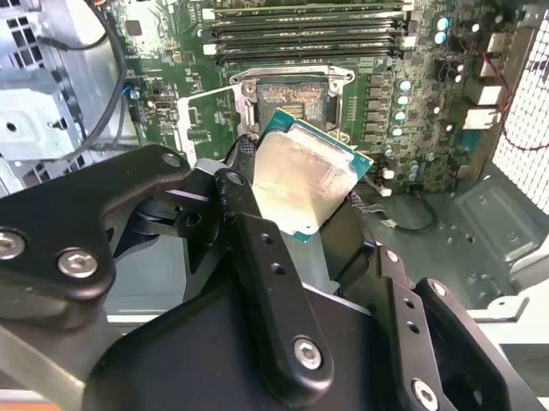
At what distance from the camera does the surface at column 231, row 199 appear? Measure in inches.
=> About 3.9 in.
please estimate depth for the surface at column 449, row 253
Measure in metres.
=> About 0.284 m.
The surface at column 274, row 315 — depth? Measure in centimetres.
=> About 6.5 cm.
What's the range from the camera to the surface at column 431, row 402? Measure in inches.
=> About 2.6 in.
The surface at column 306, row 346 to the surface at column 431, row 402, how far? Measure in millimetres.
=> About 26 mm.
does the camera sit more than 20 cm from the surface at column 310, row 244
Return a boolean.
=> True
